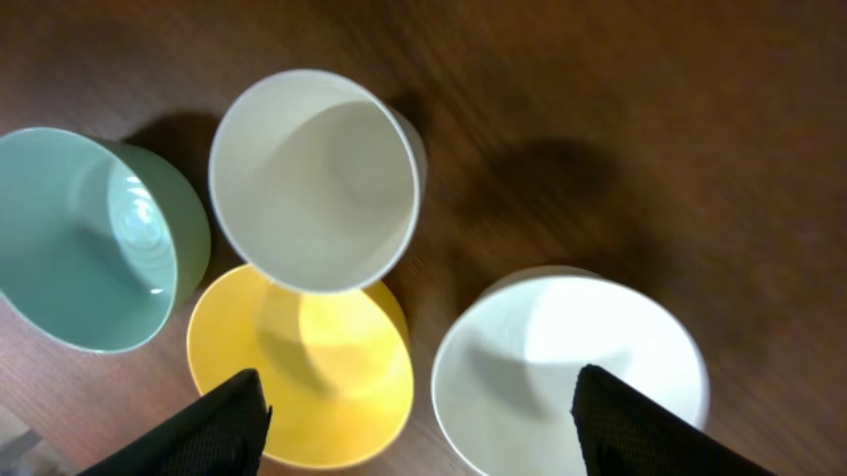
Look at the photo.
Q: Gripper shoves the white cup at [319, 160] sideways, camera view: which way does it go, right or left?
A: left
Q: Suppose another picture is butted against this photo's left edge. Is the pale green bowl at [103, 225] nearer that shared border than the opposite edge?
A: yes
Q: After a left-right mirror of this image, would the pale green bowl at [103, 225] sit in the left or right half?
A: right
